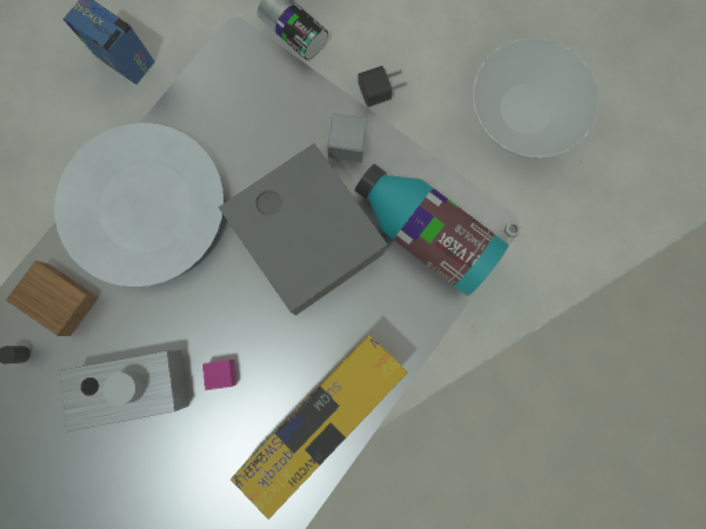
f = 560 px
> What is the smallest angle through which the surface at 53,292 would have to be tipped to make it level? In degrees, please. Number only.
0
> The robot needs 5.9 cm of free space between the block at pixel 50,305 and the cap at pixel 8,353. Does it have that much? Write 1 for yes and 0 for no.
0
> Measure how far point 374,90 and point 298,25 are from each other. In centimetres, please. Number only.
9.0
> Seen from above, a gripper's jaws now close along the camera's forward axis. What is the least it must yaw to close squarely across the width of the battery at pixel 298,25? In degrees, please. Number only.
43
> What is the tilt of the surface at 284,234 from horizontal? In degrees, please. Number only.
0
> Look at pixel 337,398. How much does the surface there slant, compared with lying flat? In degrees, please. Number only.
0
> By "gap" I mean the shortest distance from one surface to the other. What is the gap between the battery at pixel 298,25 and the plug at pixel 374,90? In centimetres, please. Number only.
4.8
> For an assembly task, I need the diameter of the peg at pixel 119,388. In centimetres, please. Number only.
2.5
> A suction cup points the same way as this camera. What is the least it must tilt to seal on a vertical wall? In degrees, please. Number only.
82
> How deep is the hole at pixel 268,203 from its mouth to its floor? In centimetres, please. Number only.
0.5
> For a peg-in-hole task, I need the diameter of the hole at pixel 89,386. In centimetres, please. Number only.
1.5
